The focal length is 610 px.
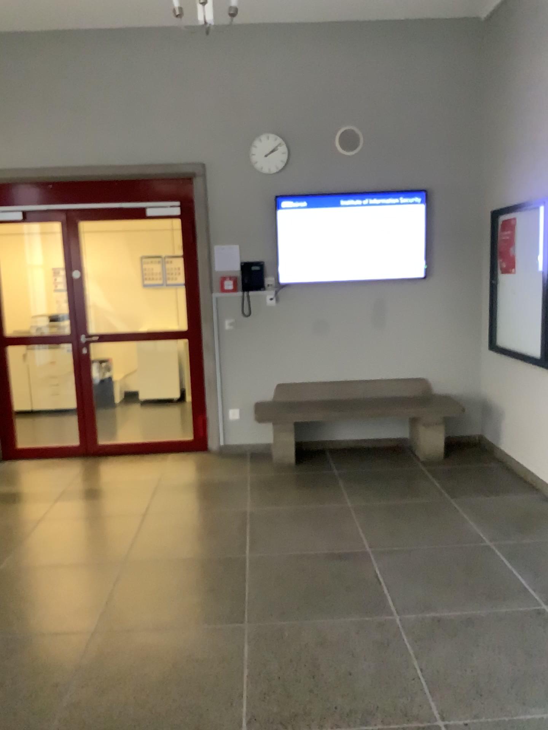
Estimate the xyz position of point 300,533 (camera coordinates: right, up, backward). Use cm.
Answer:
(16, -107, -372)

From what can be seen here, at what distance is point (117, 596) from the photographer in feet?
10.0

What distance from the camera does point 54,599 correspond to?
3061mm

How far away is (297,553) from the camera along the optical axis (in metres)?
3.46

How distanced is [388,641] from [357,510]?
1.43m

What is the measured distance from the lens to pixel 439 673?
2.41m

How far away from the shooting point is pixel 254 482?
4660mm

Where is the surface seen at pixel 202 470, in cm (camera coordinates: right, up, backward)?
(-57, -92, -497)

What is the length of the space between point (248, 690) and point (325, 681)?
0.30m

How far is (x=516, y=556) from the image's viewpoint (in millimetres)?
3322

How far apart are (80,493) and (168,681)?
232cm

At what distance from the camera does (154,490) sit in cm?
453

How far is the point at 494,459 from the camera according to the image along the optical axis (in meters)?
4.74

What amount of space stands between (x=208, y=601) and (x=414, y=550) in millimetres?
1203

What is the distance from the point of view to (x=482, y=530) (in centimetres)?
365

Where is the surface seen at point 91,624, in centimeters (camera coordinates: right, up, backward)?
(-83, -123, -282)
